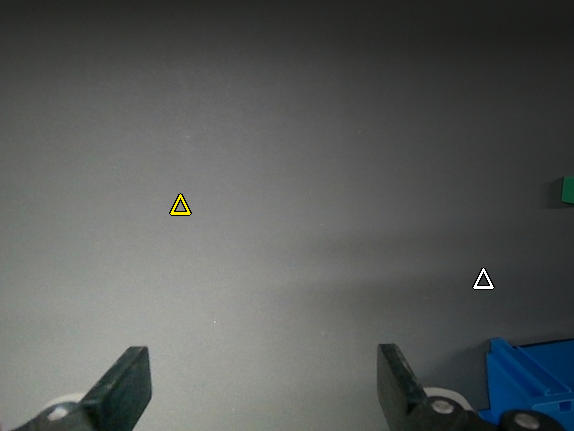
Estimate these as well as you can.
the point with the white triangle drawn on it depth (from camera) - 55.4 centimeters
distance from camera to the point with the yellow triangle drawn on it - 54.5 centimeters
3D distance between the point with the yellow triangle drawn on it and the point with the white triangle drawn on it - 44.3 centimeters
